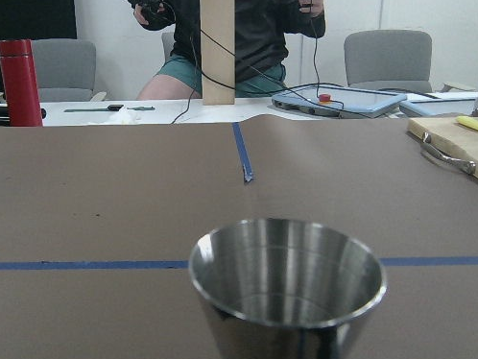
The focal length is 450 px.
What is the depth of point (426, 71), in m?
2.21
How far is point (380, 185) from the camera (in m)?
0.45
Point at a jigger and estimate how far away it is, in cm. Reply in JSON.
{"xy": [289, 288], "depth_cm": 13.6}
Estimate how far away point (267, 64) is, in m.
1.57
